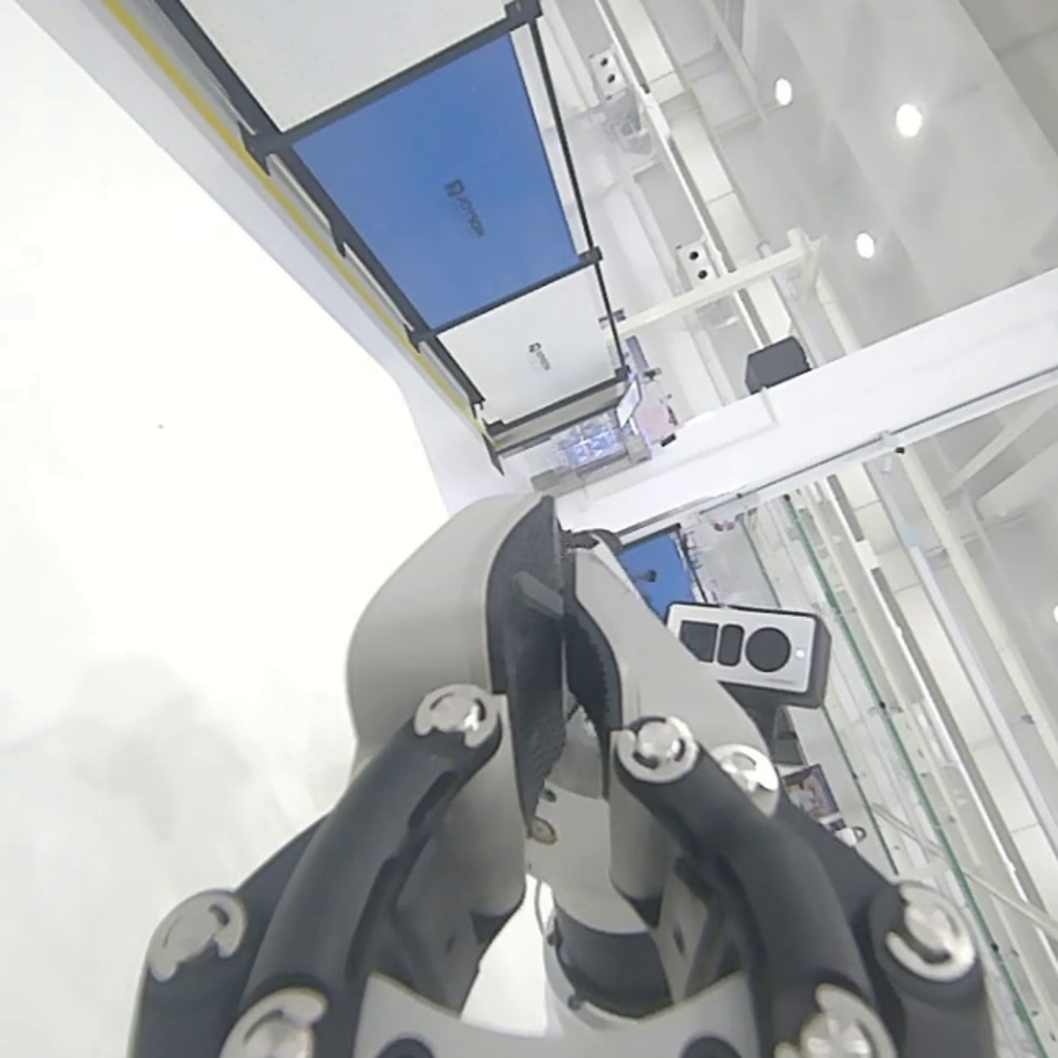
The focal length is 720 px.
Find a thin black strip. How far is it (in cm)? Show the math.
Pixel: (524, 8)
Edge pixels: (253, 153), (539, 2)
Span in pixels = sqrt((539 - 253)^2 + (153 - 2)^2) = 323 px
Actual span: about 81.9 cm
Depth = focal length * actual span / span in pixels = 720 * 81.9 / 323 = 182.6 cm
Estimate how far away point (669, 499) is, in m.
3.517
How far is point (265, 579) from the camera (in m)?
0.363
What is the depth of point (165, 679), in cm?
26.8
